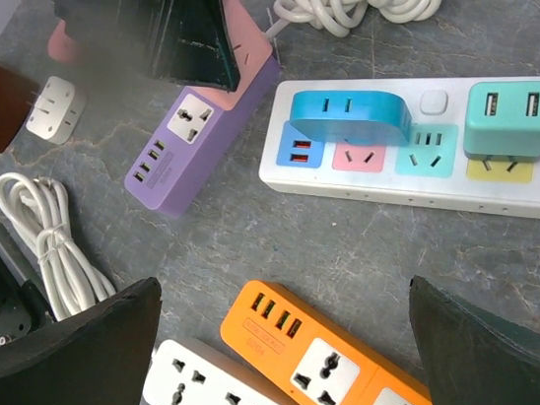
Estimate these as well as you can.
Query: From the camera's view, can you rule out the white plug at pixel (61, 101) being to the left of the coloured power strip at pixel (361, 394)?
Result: no
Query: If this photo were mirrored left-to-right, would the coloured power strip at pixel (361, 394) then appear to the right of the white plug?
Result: no
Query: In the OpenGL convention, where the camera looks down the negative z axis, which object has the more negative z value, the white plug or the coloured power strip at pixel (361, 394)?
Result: the white plug
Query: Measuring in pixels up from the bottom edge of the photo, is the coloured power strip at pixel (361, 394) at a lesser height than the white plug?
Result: yes
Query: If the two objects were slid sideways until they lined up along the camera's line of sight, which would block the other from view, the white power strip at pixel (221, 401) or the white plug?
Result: the white power strip
